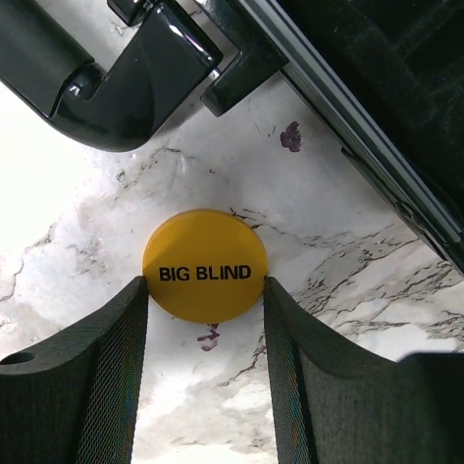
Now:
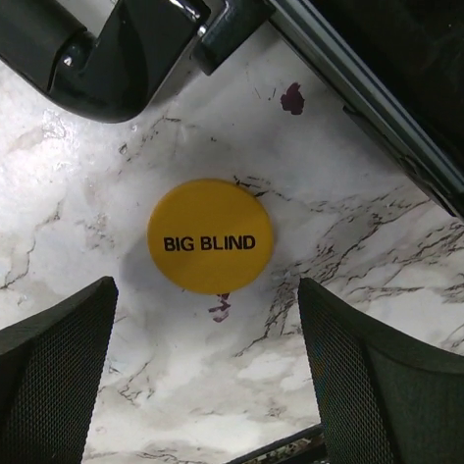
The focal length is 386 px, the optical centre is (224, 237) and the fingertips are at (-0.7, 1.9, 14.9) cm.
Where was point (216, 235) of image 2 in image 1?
[212, 265]
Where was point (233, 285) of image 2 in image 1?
[226, 315]
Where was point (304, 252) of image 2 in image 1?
[296, 285]
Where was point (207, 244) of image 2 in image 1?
[203, 274]
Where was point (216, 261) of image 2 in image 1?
[210, 291]
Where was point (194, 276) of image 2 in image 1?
[187, 305]
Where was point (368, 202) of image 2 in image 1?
[360, 239]
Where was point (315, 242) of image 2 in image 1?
[307, 276]
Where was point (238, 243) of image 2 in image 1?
[234, 273]
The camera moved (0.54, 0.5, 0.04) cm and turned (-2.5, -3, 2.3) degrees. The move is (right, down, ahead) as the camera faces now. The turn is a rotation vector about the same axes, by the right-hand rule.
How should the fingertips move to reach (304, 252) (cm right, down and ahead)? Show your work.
In image 1: (296, 285)
Lens distortion: small
Without the rotation = (296, 285) rotated by (2.5, 3, -2.3) degrees = (318, 265)
Parallax in x = 318 - 304 = 14 px
Pixels from centre = 318 - 224 = 94 px
Depth = (focal length · move right - pixels from centre · move ahead) / parallax = (386 · 0.54 - 94 · 0.04) / 14 = (208.44 - 3.76) / 14 = 204.68 / 14 = 14.6 cm
Right of the camera = (x - centre x) · depth / focal length = (304 - 224) · 14.6 / 386 = 3.0 cm
Down from the camera = (y - centre y) · depth / focal length = (252 - 237) · 14.6 / 386 = 0.6 cm
Offset = (right, down, depth) - fingertips = (3.0, 0.6, 14.6) - (-0.7, 1.9, 14.9) = (3.7, -1.3, -0.3) cm
Between the fingers? maybe
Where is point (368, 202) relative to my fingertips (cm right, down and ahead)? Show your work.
In image 1: (360, 239)
Lens distortion: small
Without the rotation = (360, 239) rotated by (2.5, 3, -2.3) degrees = (383, 216)
Parallax in x = 383 - 368 = 15 px
Pixels from centre = 383 - 224 = 159 px
Depth = (focal length · move right - pixels from centre · move ahead) / parallax = (386 · 0.54 - 159 · 0.04) / 15 = (208.44 - 6.36) / 15 = 202.08 / 15 = 13.5 cm
Right of the camera = (x - centre x) · depth / focal length = (368 - 224) · 13.5 / 386 = 5.0 cm
Down from the camera = (y - centre y) · depth / focal length = (202 - 237) · 13.5 / 386 = -1.2 cm
Offset = (right, down, depth) - fingertips = (5.0, -1.2, 13.5) - (-0.7, 1.9, 14.9) = (5.7, -3.1, -1.4) cm
Between the fingers? no
